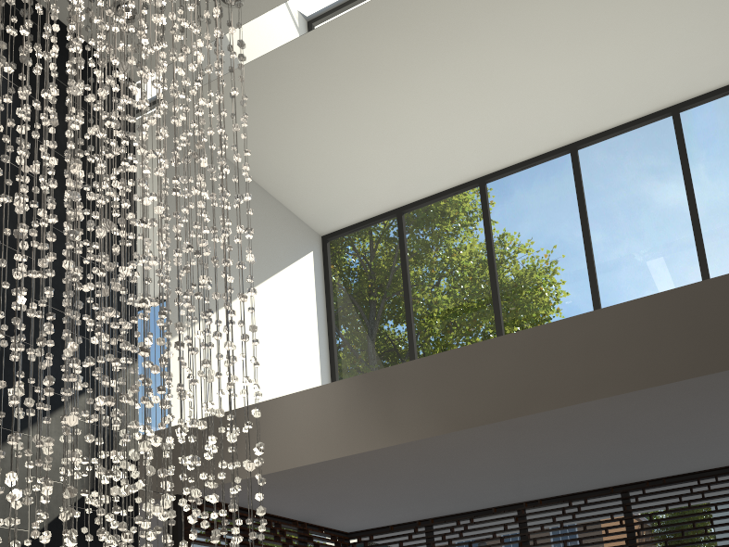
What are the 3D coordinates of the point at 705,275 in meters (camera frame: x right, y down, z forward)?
(2.71, 0.02, 6.52)

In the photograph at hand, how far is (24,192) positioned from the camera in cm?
394

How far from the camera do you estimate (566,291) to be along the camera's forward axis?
7087 mm

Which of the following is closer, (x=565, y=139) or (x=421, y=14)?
(x=421, y=14)

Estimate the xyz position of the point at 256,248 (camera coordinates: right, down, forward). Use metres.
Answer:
(-0.96, -0.20, 7.44)

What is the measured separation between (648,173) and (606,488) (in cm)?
271

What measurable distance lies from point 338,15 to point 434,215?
93.4 inches

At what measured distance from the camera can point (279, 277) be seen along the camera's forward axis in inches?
301

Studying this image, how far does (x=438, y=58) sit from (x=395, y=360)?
2.58 meters

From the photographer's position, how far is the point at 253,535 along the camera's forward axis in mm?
3324

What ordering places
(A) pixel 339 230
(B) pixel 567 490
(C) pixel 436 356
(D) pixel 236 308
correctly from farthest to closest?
1. (A) pixel 339 230
2. (D) pixel 236 308
3. (B) pixel 567 490
4. (C) pixel 436 356

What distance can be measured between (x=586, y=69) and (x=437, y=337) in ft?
8.08

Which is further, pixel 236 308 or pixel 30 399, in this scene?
pixel 236 308

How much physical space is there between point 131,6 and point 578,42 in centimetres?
346

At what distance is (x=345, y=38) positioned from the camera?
641 cm

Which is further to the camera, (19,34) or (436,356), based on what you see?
(19,34)

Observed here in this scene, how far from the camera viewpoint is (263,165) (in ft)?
25.0

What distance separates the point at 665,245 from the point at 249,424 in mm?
4508

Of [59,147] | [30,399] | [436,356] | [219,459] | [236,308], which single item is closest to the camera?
[30,399]

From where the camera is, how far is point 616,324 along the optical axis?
14.2 ft

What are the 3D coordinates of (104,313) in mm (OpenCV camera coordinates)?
(-1091, 171, 3457)

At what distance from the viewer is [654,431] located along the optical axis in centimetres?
481

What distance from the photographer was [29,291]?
4.97m
